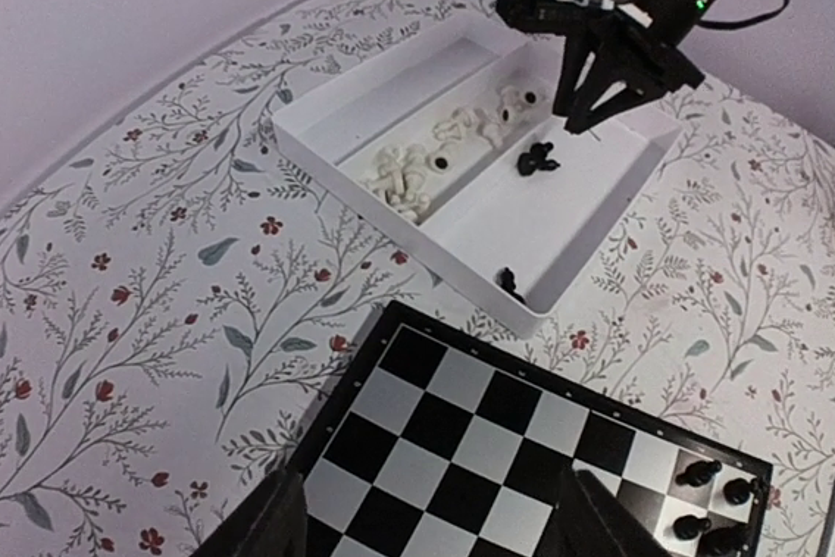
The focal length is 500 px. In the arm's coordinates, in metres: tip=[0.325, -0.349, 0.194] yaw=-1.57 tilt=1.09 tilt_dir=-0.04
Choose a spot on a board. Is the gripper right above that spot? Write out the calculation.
Board: pixel (494, 482)
Going straight down, the gripper lands at: (406, 537)
Offset right in the image ≈ 0.048 m
Offset up in the image ≈ 0.030 m
Image right, in the arm's axes = (cos(yaw), sin(yaw)) = (cos(-1.57), sin(-1.57)) = (0.001, -1.000)
Image up, in the arm's axes = (-sin(yaw), cos(yaw)) = (1.000, 0.001)
Move = offset right · image right + offset up · image up = 0.048 · (0.001, -1.000) + 0.030 · (1.000, 0.001) = (0.030, -0.048) m
New position = tip + move = (0.325, -0.349) + (0.030, -0.048) = (0.355, -0.397) m
Length of the move = √(0.030² + (-0.048)²) = 0.057 m
Lined up (within 0.02 m)? 0.057 ≥ 0.02, so no
